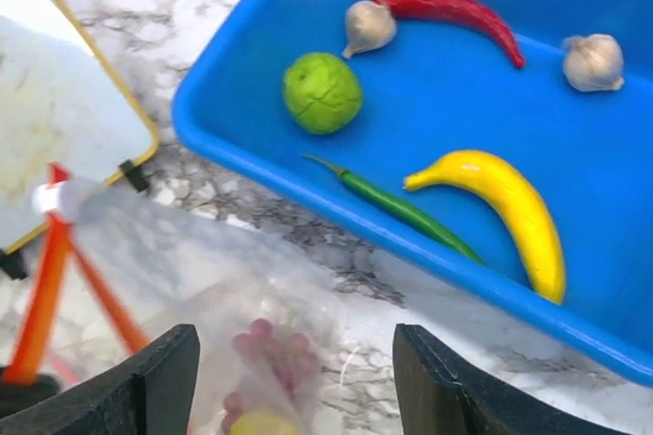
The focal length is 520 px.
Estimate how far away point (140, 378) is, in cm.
10.1
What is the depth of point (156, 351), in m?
0.12
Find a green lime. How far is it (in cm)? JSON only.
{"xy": [321, 89], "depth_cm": 42.8}
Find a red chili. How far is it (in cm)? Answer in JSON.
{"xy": [454, 8], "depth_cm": 47.9}
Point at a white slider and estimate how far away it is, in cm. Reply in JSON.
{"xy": [55, 196], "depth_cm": 18.9}
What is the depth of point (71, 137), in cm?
46.9
